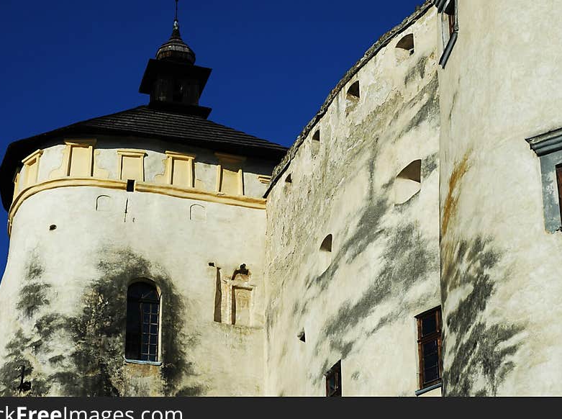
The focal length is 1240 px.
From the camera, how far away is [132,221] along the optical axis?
26.5m

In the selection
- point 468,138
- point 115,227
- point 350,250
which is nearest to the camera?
point 468,138

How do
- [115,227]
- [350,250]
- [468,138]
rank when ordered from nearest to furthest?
[468,138], [350,250], [115,227]

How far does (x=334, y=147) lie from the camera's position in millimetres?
24074

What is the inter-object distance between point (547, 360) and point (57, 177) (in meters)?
15.3

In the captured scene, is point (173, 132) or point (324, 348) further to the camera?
point (173, 132)

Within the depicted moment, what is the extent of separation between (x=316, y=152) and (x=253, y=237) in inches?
125

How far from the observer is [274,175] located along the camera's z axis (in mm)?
27407

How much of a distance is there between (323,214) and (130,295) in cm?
464

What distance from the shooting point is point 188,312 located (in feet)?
84.8

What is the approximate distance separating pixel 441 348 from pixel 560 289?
3263 millimetres

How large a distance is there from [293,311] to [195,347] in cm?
242

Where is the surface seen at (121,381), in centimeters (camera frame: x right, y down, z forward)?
(-315, 340, 2449)

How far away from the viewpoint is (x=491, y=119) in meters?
16.3

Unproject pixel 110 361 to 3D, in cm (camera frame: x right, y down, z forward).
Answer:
(-339, 302, 2462)

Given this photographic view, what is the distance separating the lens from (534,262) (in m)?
14.8

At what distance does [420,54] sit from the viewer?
21.4 metres

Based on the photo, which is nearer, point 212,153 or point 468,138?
point 468,138

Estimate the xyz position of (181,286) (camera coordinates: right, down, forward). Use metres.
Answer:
(-2.09, 1.63, 26.09)

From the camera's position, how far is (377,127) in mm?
22314

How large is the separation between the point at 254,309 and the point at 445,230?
9.86 metres

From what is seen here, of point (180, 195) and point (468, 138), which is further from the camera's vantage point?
point (180, 195)

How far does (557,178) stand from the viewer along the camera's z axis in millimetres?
15256
